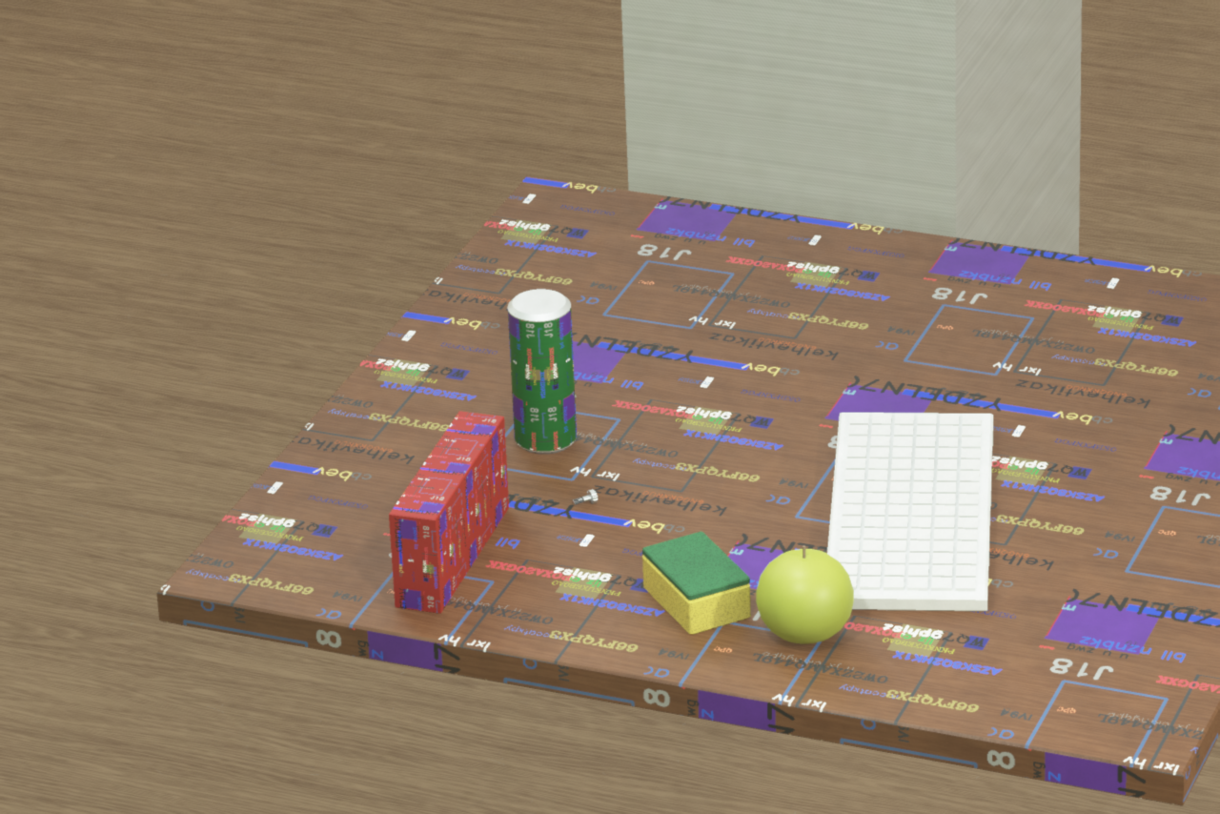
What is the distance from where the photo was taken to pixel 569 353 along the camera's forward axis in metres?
4.15

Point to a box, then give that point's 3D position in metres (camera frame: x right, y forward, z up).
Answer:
(449,512), at (-0.128, 3.951, -0.084)

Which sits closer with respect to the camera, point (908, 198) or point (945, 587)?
point (945, 587)

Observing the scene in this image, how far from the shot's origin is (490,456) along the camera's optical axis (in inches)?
158.98

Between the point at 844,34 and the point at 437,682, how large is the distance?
2.891 ft

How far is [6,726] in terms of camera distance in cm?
557.8

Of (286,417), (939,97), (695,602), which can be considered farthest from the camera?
(286,417)

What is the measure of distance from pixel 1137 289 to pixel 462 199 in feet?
7.86

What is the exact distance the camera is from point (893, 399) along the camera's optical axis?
13.919ft

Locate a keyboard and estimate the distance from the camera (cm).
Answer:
(913, 509), 404.5 cm

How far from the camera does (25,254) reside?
660.1 centimetres

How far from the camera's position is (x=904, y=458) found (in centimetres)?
412.2

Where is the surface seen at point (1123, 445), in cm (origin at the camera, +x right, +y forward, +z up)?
(43.2, 415.9, -3.2)

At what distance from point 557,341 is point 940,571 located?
0.40 metres

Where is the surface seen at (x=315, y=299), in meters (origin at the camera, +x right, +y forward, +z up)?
(-0.384, 6.456, 0.140)

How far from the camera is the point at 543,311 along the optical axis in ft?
13.52

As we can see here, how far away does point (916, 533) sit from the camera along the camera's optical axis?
4.01 m

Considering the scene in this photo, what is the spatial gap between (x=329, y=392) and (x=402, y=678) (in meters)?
0.69

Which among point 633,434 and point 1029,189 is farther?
point 1029,189
